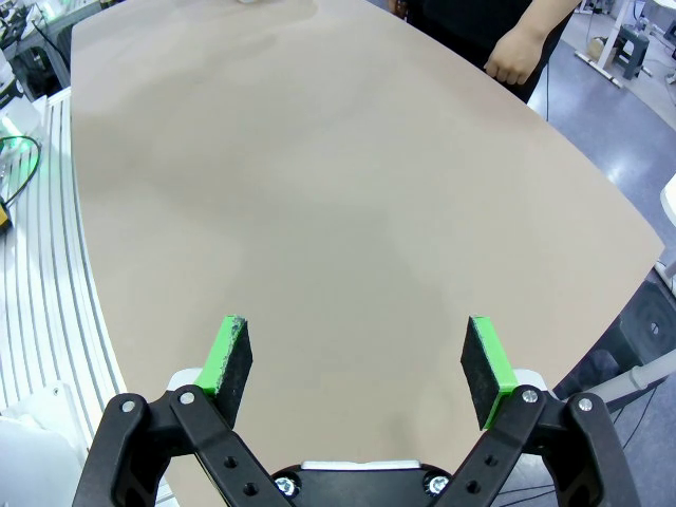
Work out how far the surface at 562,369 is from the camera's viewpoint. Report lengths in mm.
293mm
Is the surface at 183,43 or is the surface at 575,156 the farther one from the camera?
the surface at 183,43
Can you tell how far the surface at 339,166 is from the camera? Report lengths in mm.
404mm
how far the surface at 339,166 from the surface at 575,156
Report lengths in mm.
320mm
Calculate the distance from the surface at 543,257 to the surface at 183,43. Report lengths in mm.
659mm
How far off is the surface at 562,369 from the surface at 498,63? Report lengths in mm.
531mm
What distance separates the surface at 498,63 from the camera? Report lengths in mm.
568mm
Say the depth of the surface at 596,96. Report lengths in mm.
2027mm
